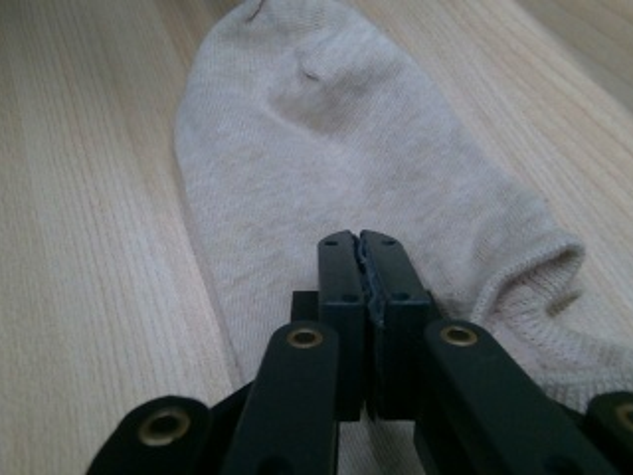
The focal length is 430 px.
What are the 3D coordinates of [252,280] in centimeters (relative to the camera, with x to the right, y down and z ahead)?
(-1.5, 1.0, 10.2)

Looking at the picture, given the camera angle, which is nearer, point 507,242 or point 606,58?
point 507,242

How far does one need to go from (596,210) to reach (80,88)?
0.574 ft

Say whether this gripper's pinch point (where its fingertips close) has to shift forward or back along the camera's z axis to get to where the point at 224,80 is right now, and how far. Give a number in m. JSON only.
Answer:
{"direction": "forward", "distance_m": 0.031}

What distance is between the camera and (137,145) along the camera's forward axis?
0.143 metres

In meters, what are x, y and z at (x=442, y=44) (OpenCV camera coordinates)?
(0.043, -0.066, 0.146)

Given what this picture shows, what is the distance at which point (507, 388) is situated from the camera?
5.4 centimetres

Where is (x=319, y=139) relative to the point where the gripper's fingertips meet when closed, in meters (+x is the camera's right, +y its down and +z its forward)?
(-0.009, -0.034, 0.008)

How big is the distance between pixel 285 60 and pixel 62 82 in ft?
0.289

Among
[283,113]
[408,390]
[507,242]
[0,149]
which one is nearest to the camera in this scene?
[408,390]

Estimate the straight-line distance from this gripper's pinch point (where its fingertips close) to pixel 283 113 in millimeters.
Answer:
50

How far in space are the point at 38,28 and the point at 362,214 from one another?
0.163m

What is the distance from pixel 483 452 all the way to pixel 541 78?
0.127 meters

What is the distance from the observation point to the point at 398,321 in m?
0.069

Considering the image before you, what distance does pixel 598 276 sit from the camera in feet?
0.357

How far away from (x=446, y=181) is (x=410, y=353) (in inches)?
1.93

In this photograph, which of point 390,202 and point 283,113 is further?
point 283,113

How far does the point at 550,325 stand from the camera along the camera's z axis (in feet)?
0.284

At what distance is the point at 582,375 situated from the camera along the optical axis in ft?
0.263

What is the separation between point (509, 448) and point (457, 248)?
57 mm

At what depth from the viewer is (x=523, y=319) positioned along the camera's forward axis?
3.49 inches

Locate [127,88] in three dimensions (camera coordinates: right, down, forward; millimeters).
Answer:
(-68, -54, 155)

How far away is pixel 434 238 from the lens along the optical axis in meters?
0.099

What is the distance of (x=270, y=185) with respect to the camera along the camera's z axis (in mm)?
113

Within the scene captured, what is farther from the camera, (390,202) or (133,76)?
(133,76)

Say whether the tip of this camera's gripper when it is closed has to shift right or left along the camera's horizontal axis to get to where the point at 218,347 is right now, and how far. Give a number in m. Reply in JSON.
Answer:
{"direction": "left", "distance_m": 0.035}

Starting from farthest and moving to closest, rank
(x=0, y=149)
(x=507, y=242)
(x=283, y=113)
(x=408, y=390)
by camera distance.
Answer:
(x=0, y=149) → (x=283, y=113) → (x=507, y=242) → (x=408, y=390)
